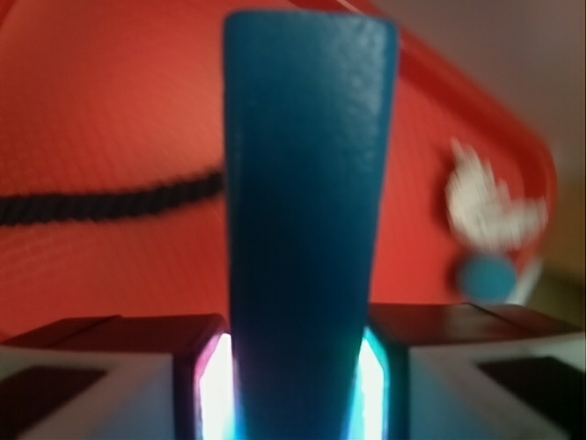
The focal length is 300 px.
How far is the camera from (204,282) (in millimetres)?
212

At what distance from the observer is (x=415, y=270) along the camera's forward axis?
0.773ft

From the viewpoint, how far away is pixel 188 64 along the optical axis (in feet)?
0.605

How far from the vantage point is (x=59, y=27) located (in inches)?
6.54

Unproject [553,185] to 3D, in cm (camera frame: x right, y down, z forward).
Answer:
(21.6, -3.0, 21.9)

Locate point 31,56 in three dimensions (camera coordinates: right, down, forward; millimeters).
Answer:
(-151, -103, 166)

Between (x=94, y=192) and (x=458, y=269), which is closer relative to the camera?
(x=94, y=192)

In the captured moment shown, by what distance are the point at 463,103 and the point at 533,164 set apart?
79 millimetres

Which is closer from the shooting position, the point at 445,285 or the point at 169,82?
the point at 169,82

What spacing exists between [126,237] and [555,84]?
34.8 centimetres

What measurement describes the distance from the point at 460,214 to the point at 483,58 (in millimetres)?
118

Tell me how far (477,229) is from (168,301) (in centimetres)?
22.8

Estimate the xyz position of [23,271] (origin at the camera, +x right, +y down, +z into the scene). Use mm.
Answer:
(-171, 32, 189)

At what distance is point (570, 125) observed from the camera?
22.3 cm

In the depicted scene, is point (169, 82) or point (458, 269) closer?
point (169, 82)

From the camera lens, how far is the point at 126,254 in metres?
0.198

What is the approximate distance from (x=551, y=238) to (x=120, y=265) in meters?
0.341

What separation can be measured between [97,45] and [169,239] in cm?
12.8

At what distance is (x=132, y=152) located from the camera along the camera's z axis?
18.8cm

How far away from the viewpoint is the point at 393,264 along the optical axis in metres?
0.232

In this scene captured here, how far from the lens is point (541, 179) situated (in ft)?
0.722
